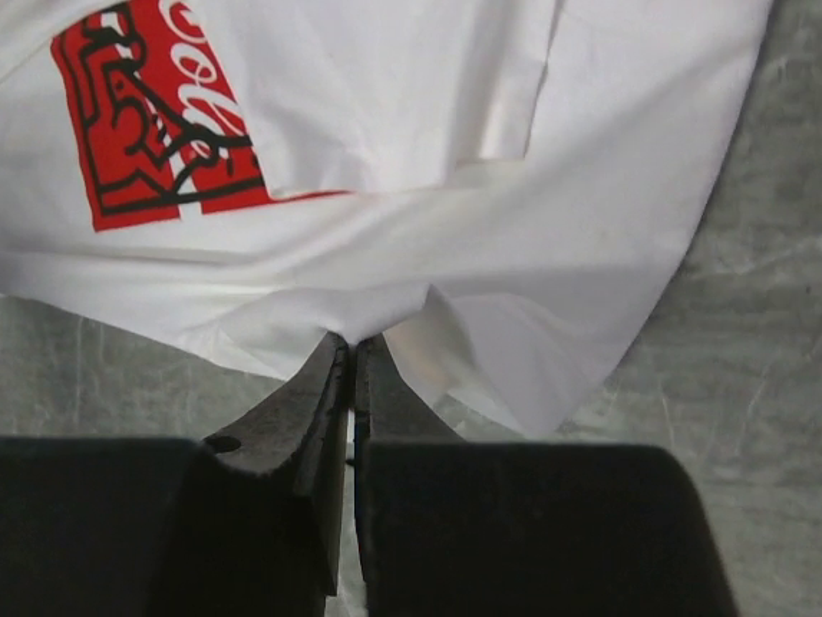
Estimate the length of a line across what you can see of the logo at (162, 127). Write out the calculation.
Real size ≈ 14.4 cm
Opposite edges: (132, 0), (184, 217)
Size in pixels = √((184 − 132)² + (217 − 0)²) = 223 px
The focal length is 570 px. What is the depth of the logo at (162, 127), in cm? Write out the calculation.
Depth = focal length × real size ÷ size in pixels = 570 × 14.4 ÷ 223 = 36.8 cm
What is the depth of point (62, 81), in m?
0.419
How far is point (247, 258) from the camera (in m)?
0.354
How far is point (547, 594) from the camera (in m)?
0.029
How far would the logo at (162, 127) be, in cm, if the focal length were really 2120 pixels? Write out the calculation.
Depth = focal length × real size ÷ size in pixels = 2120 × 14.4 ÷ 223 = 136.9 cm
